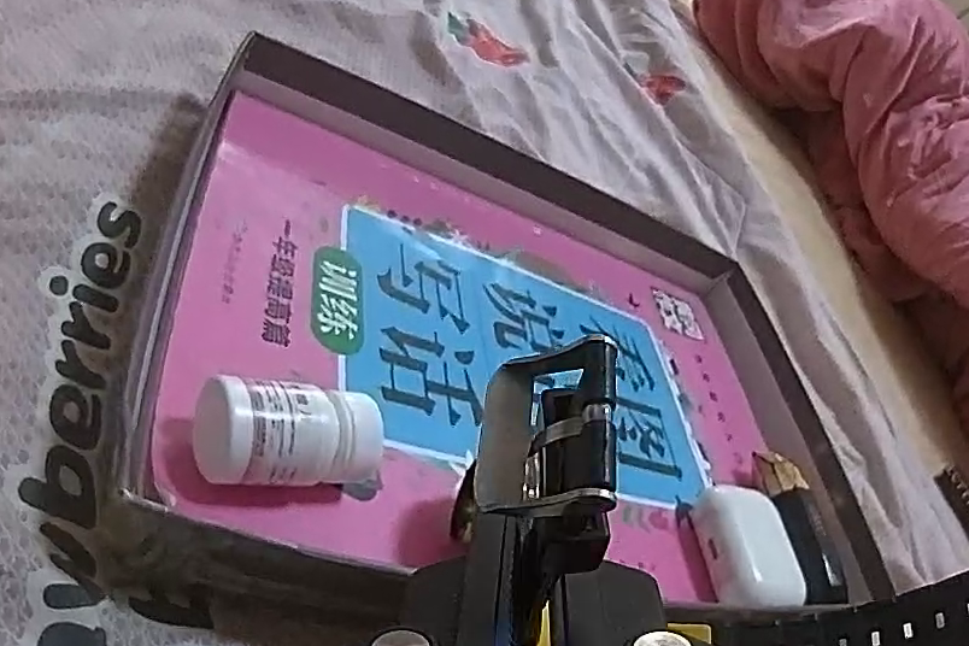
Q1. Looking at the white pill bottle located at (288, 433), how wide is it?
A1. 2.6 centimetres

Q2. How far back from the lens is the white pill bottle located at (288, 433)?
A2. 17.4 centimetres

